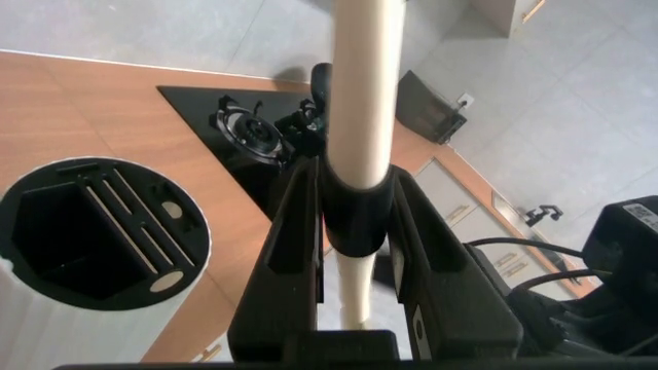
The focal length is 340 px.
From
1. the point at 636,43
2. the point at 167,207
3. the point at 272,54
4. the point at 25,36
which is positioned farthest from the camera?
the point at 636,43

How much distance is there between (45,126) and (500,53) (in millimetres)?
1988

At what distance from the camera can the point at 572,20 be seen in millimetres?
1650

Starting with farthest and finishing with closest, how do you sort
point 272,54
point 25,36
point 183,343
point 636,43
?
point 636,43 > point 272,54 > point 25,36 > point 183,343

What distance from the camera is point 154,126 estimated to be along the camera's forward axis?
25.92 inches

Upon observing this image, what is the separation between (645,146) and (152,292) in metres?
2.209

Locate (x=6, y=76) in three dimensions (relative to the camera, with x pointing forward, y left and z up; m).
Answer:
(0.513, 0.499, 0.177)

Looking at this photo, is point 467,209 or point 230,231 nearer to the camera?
point 230,231

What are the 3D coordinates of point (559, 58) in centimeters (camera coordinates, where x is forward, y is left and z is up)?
(170.0, -119.4, 68.1)

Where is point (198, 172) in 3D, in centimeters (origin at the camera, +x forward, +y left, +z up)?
(65.4, 25.3, 3.5)

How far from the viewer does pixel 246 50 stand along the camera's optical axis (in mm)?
960

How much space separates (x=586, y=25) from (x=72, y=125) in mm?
2143

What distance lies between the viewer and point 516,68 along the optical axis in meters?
1.780

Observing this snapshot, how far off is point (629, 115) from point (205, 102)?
197.6 cm

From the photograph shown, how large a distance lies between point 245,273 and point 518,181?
1803 millimetres

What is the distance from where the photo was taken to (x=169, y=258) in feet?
0.858

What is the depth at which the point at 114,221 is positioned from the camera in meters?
0.253

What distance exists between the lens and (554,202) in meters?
1.826

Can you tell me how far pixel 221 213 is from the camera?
0.617 meters

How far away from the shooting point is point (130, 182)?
28.1 cm

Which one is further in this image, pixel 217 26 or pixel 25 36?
pixel 217 26

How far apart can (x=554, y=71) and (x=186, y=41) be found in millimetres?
1794

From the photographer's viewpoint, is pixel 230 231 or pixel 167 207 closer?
pixel 167 207
